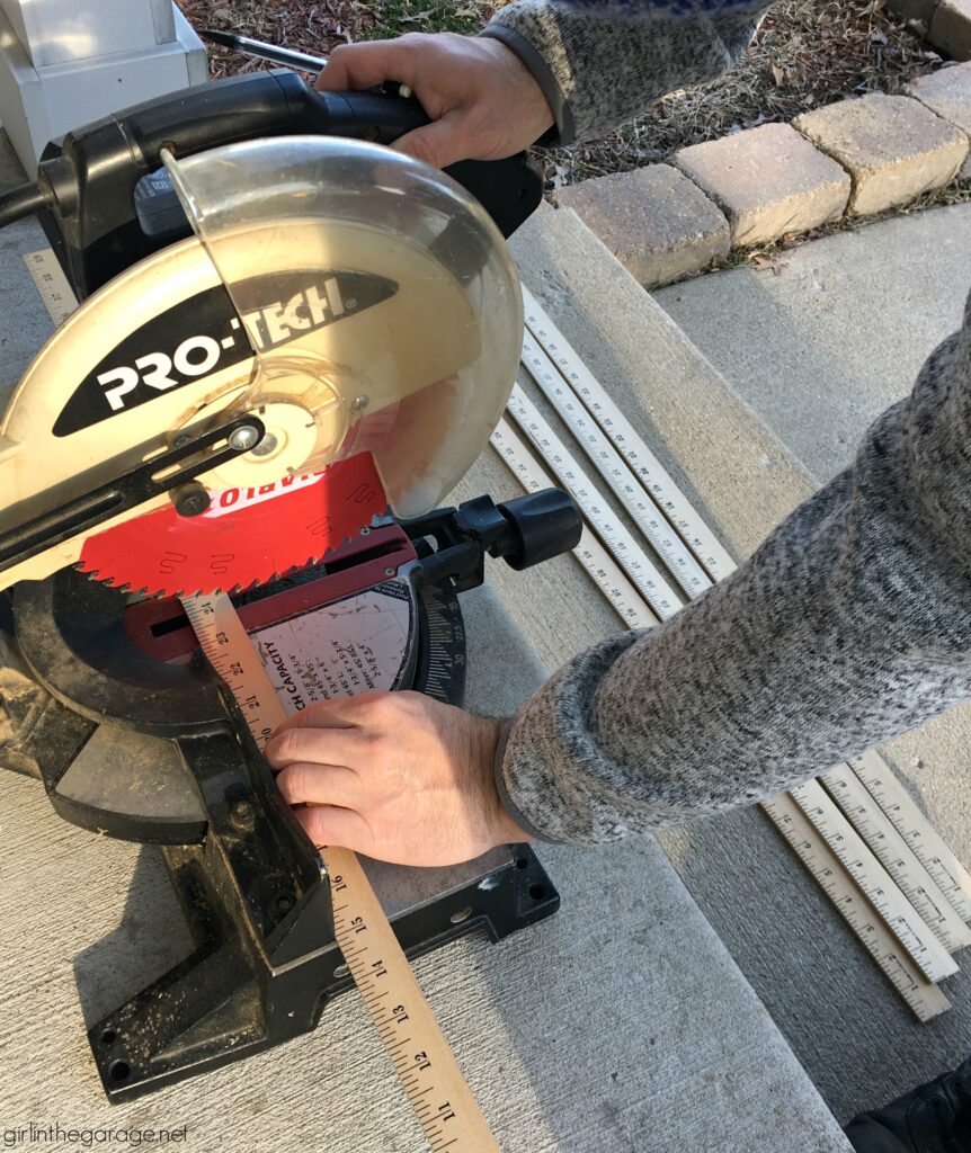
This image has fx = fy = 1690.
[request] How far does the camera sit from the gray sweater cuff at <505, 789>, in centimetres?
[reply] Roughly 94.1 centimetres.
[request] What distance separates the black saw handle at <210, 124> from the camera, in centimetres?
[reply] About 88.2 centimetres.
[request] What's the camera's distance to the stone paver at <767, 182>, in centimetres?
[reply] Depth: 194.1 centimetres.
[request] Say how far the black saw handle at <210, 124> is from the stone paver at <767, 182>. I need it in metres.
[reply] roughly 1.178 metres
